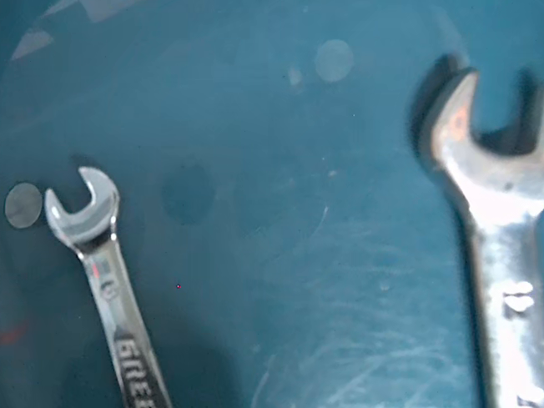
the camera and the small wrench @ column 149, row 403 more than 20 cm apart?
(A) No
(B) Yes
A
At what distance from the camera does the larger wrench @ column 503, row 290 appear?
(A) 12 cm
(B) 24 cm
A
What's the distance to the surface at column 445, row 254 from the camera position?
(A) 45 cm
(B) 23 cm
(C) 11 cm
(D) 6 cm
C
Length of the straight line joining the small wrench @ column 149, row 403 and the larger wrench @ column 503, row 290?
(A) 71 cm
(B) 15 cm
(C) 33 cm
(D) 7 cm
D
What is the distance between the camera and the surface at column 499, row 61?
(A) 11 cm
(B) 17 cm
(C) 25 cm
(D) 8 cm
A
